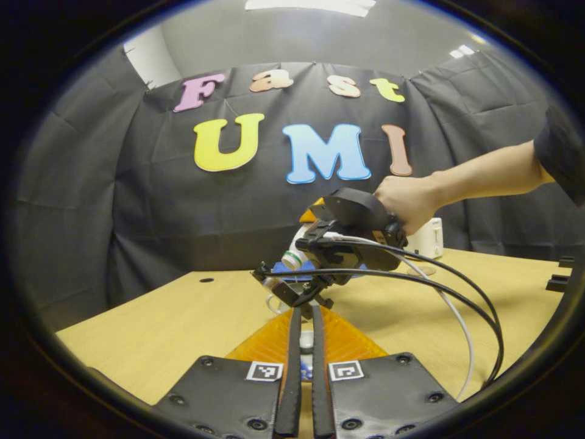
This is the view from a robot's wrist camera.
Q1. the spot at x=362, y=101 further than 390 millimetres from cam
(Y/N)
A1. Y

Q2. Depth to the spot at x=194, y=181, please. In millimeters, please.
A2. 800 millimetres

Q3. How far off is the spot at x=248, y=139 from whoever took this picture? In millimeters, please.
A3. 814 millimetres

Q4. In terms of distance to the camera, which is greater: the spot at x=368, y=252 or the spot at x=256, y=197?
A4. the spot at x=256, y=197

Q5. Estimate the camera's range to the spot at x=263, y=257. In millimeters, please.
A5. 808 millimetres

